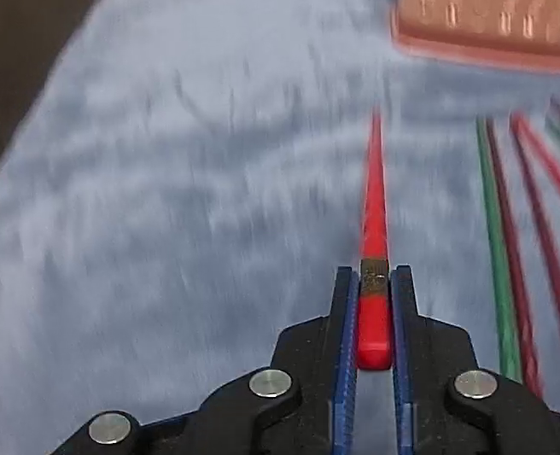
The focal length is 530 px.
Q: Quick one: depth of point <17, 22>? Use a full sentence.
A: Point <17, 22> appears at a camera distance of 715 millimetres.
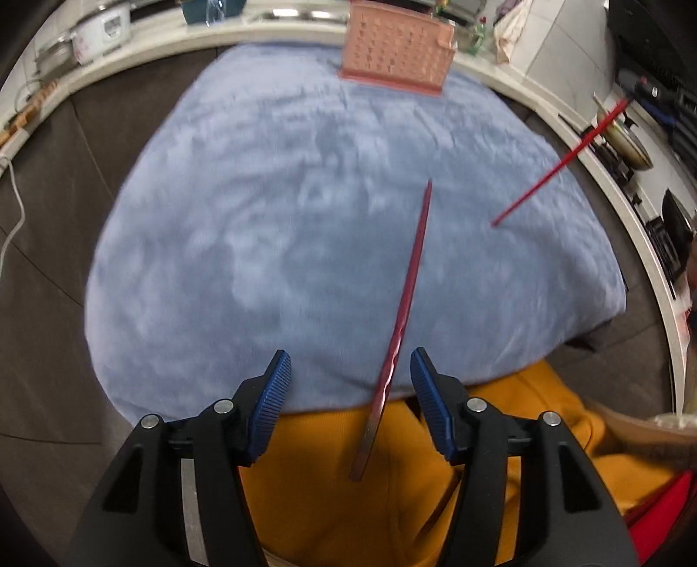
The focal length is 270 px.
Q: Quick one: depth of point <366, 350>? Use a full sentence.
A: Point <366, 350> appears at a camera distance of 154 millimetres.
